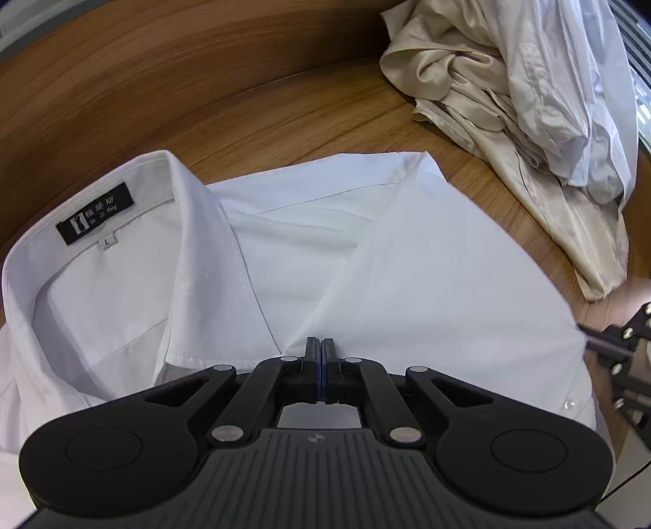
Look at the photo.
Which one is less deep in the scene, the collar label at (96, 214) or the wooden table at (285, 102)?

The collar label

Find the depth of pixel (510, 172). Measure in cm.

25.7 cm

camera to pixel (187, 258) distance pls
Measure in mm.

135 mm

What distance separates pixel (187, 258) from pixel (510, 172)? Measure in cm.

30.2 cm

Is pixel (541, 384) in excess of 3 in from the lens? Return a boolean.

True

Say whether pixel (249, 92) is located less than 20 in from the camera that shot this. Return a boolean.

True

